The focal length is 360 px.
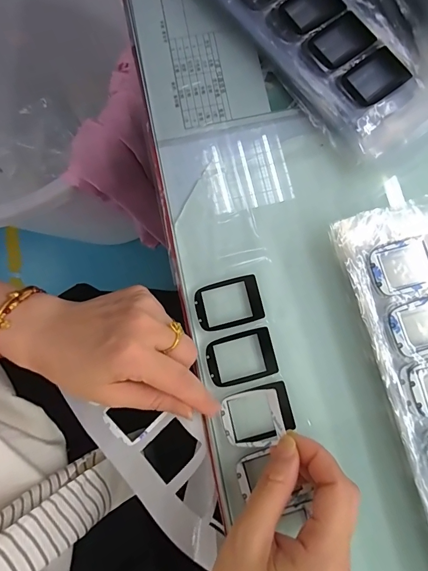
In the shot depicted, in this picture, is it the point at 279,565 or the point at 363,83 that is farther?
the point at 363,83

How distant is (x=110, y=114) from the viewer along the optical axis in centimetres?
51.0

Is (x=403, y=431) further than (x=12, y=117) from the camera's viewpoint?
No

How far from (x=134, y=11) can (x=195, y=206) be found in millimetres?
202

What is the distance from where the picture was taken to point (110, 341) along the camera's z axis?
24.1cm

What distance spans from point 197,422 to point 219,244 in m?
0.14

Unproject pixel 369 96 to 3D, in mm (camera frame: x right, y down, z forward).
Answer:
(127, -153, 263)

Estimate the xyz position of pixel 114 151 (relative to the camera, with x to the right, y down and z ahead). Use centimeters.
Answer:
(-14.2, -19.6, 51.3)

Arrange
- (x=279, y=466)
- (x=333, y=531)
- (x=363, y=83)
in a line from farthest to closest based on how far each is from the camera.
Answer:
(x=363, y=83) → (x=279, y=466) → (x=333, y=531)

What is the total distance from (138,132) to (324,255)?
0.36 meters

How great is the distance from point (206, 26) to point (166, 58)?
0.05 metres

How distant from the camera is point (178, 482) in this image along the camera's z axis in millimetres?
284

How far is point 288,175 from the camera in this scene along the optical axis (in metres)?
0.30

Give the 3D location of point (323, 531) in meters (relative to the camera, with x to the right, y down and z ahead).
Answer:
(0.060, 0.129, 0.207)

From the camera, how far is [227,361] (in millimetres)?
286

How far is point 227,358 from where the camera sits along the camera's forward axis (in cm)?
28.6

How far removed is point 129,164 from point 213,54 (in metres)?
0.25

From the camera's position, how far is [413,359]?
0.24 m

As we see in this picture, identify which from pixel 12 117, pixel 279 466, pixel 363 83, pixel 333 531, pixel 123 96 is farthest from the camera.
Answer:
pixel 12 117

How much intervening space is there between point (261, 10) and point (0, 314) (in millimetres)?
314

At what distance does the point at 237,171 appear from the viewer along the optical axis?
0.30 metres

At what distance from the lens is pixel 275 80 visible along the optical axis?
301 mm
